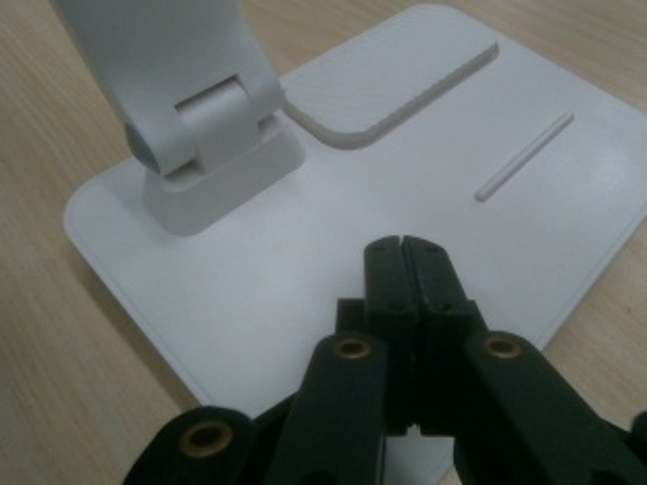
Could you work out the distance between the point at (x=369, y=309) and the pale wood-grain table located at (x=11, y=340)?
10.6 cm

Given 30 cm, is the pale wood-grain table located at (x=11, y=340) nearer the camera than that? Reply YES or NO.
YES

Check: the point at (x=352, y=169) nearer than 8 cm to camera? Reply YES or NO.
NO

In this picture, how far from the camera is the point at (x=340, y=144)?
14.2 cm

